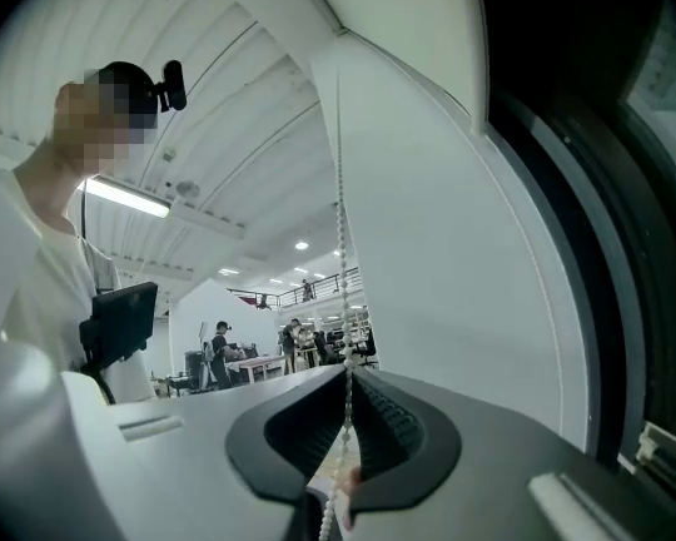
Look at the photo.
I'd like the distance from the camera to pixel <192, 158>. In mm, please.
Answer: 1292 mm
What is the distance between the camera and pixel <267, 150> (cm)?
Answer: 144.8 cm
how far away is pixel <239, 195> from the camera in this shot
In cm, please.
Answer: 186.8 cm
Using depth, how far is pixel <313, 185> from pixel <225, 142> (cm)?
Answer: 91.9 cm
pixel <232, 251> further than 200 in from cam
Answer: no
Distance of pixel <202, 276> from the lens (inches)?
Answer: 117.3 in
